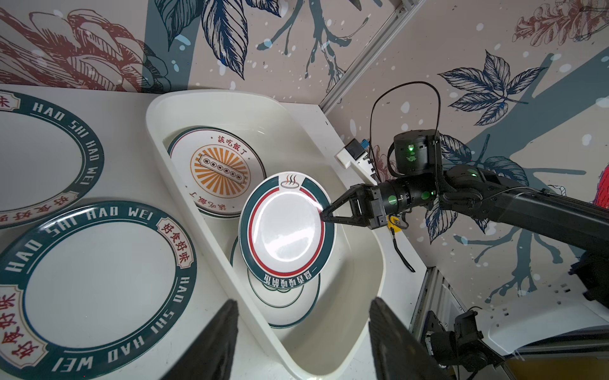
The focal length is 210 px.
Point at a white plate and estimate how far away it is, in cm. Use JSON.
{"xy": [286, 239], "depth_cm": 36.5}
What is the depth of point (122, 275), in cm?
26.4
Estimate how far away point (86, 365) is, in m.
0.21
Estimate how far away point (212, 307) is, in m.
0.31
